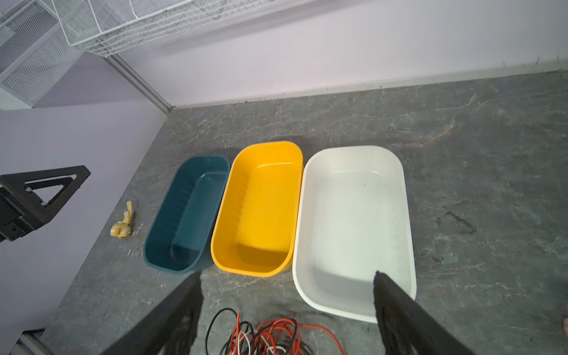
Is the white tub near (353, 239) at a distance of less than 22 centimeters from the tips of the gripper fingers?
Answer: No
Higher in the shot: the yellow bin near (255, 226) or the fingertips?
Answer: The yellow bin near (255, 226) is higher in the shot.
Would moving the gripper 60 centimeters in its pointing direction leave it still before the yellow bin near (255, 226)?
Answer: No
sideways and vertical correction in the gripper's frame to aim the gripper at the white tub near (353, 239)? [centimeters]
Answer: To center the white tub near (353, 239) on the tool axis, the gripper moves 12.0 centimeters right and 17.0 centimeters down.
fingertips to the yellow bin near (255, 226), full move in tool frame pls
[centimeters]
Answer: It's 6.4 centimeters left, 20.3 centimeters down and 26.9 centimeters forward.
